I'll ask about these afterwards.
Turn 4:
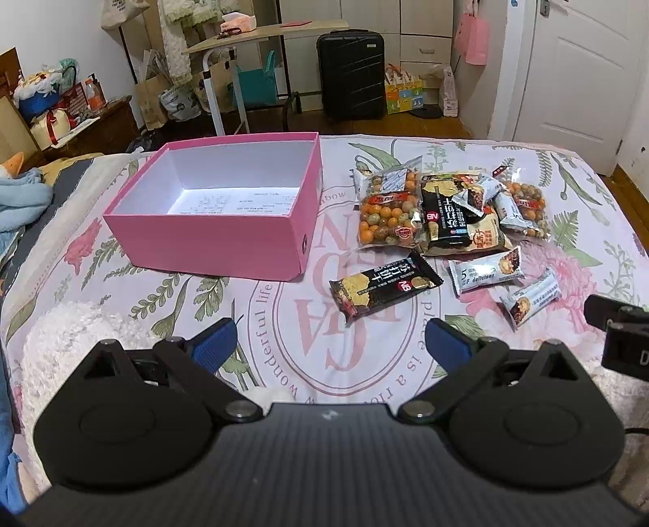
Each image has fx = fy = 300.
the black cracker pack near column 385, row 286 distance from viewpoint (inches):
14.1
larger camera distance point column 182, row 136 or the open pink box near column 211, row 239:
point column 182, row 136
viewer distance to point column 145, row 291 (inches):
15.5
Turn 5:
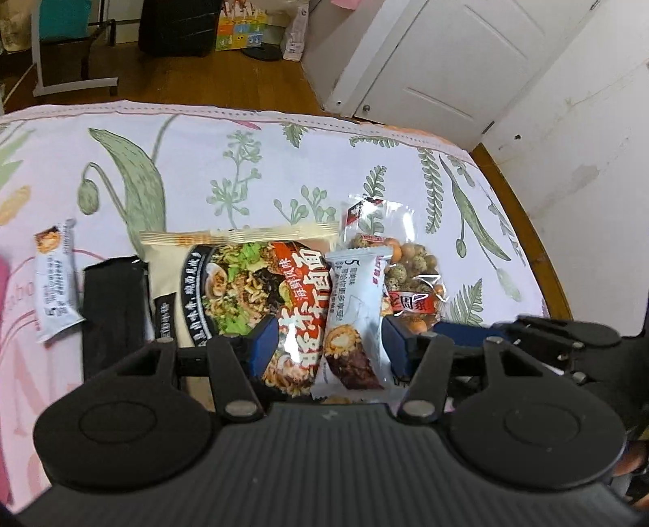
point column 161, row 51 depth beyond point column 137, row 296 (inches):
32.5
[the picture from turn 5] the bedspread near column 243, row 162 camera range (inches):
11.7
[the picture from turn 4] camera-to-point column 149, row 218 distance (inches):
13.1
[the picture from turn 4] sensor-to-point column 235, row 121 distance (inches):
56.0
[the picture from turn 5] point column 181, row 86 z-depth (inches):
38.6
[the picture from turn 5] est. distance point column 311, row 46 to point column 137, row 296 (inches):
60.8
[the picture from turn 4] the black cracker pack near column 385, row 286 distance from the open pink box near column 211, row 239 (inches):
8.5
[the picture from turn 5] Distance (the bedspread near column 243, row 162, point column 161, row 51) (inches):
49.6
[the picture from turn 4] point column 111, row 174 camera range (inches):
26.9
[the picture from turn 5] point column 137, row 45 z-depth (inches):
39.6
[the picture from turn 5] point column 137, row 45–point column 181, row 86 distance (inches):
19.5
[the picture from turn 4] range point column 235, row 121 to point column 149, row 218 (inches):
50.4
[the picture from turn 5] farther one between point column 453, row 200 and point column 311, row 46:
point column 311, row 46
